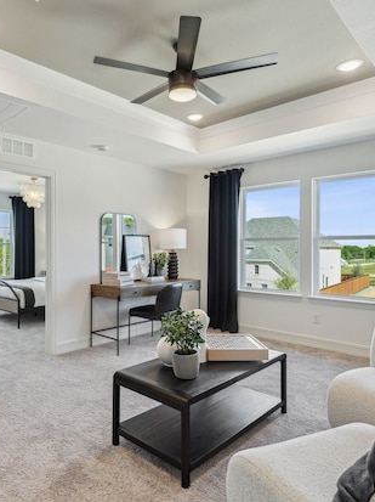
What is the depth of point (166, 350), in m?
2.307
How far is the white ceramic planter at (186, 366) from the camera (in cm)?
212.3
